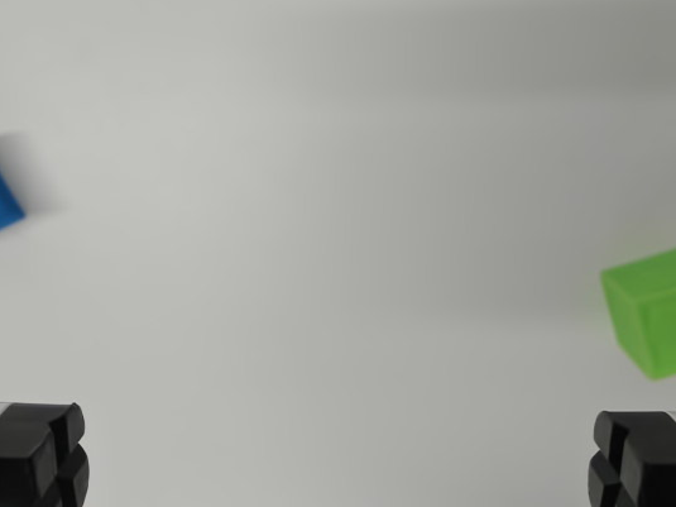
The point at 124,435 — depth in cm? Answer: 46.4
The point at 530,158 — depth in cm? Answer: 39.2
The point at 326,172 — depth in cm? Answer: 40.3
